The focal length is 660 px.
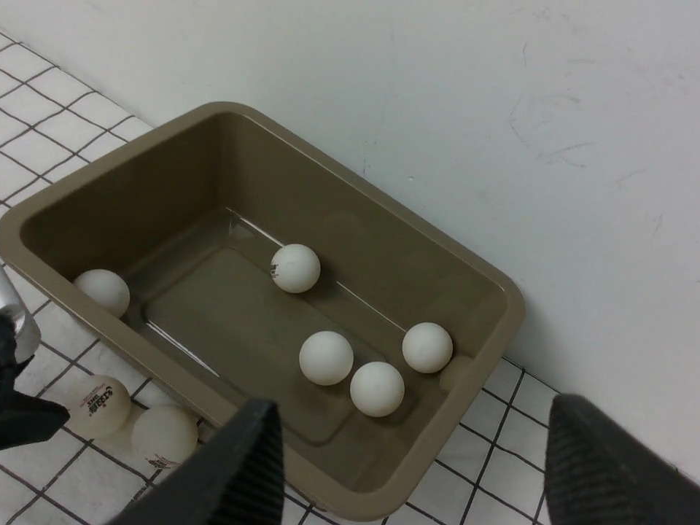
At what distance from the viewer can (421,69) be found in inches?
17.95

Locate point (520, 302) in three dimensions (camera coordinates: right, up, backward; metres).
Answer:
(0.128, -0.030, -0.488)

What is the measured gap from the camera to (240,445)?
3.78 inches

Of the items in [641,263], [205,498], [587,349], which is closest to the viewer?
[205,498]

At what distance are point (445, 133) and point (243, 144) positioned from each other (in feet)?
0.579

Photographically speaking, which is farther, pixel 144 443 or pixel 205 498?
pixel 144 443

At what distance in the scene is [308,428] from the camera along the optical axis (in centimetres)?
48.2

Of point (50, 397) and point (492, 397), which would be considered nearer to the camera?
point (50, 397)

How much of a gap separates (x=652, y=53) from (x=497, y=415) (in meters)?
0.298

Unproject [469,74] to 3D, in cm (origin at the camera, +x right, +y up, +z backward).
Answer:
(7.9, 12.5, -43.8)

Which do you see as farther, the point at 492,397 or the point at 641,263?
the point at 492,397

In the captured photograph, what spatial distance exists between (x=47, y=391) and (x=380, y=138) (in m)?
0.294

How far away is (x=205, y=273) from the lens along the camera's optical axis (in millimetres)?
551

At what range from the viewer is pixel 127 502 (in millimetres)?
422

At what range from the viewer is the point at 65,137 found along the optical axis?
611 millimetres

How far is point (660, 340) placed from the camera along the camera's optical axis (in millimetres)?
477

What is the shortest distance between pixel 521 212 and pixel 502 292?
0.202 feet

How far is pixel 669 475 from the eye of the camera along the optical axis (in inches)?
3.33

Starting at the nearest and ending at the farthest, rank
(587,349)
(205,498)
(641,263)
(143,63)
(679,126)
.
(205,498), (679,126), (641,263), (587,349), (143,63)

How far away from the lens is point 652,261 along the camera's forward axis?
444 mm

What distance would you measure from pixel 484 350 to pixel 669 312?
0.451ft

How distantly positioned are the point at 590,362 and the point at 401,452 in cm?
17.7

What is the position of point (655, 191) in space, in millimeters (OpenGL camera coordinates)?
(196, 46, -414)
